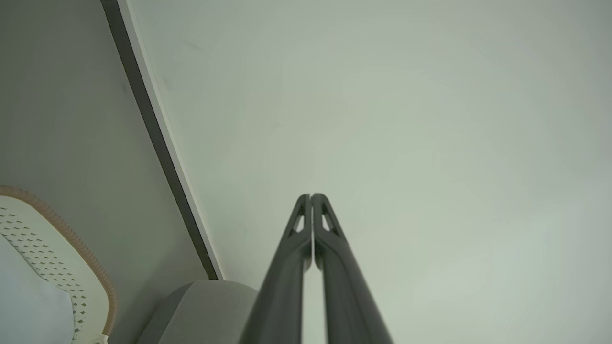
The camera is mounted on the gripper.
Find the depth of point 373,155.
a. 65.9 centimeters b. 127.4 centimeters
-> a
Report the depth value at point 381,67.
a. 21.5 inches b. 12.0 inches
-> a
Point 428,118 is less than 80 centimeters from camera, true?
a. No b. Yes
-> b
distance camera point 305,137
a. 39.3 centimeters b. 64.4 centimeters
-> b
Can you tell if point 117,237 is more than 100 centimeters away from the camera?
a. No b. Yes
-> a
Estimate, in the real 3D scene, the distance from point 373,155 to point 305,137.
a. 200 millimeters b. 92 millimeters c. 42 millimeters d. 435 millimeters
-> a
